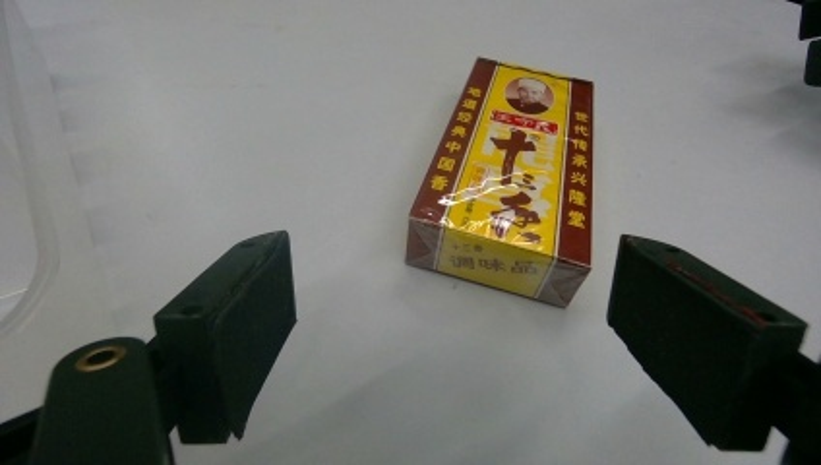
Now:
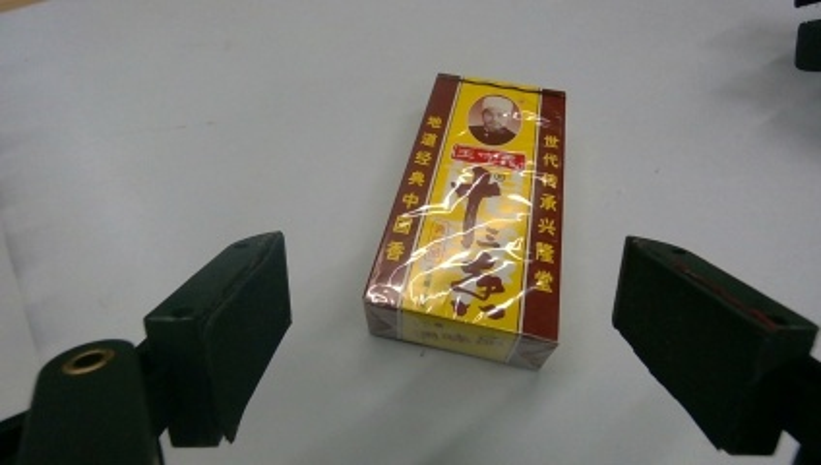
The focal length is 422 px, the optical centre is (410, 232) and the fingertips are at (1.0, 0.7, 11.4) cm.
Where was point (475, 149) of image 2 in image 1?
[511, 115]
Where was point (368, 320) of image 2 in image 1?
[408, 244]
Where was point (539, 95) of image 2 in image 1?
[569, 82]
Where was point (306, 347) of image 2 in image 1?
[345, 271]
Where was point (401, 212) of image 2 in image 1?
[445, 154]
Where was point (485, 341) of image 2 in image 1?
[519, 269]
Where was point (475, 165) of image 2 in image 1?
[512, 127]
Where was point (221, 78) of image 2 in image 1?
[270, 51]
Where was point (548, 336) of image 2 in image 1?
[582, 260]
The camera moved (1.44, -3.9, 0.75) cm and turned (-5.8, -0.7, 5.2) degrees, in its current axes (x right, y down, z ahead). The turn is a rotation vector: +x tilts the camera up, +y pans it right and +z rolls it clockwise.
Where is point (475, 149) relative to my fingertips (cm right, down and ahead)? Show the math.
Same point in image 1: (511, 115)
Lens distortion: small
Without the rotation = (511, 115) rotated by (5.8, 0.7, -5.2) degrees = (507, 58)
Disparity in y = 58 - 149 = -91 px
Pixels from centre = 58 - 232 = -174 px
Depth = (focal length * move down - pixels from centre * move ahead) / disparity = (422 * (-3.9) - (-174) * 0.75) / (-91) = (-1645.8 - (-130.5)) / (-91) = -1515.3 / (-91) = 16.7 cm
Right of the camera = (x - centre x) * depth / focal length = (475 - 410) * 16.7 / 422 = 2.6 cm
Down from the camera = (y - centre y) * depth / focal length = (149 - 232) * 16.7 / 422 = -3.3 cm
From the fingertips = (right, down, depth) - fingertips = (2.6, -3.3, 16.7) - (1.0, 0.7, 11.4) = (1.6, -4.0, 5.3) cm
Would the fingertips close on that exact spot? no
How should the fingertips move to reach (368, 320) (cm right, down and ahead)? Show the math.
Same point in image 1: (408, 244)
Lens distortion: small
Without the rotation = (408, 244) rotated by (5.8, 0.7, -5.2) degrees = (412, 201)
Disparity in y = 201 - 320 = -119 px
Pixels from centre = 201 - 232 = -31 px
Depth = (focal length * move down - pixels from centre * move ahead) / disparity = (422 * (-3.9) - (-31) * 0.75) / (-119) = (-1645.8 - (-23.25)) / (-119) = -1622.55 / (-119) = 13.6 cm
Right of the camera = (x - centre x) * depth / focal length = (368 - 410) * 13.6 / 422 = -1.4 cm
Down from the camera = (y - centre y) * depth / focal length = (320 - 232) * 13.6 / 422 = 2.8 cm
From the fingertips = (right, down, depth) - fingertips = (-1.4, 2.8, 13.6) - (1.0, 0.7, 11.4) = (-2.4, 2.1, 2.2) cm
Would the fingertips close on that exact spot? no
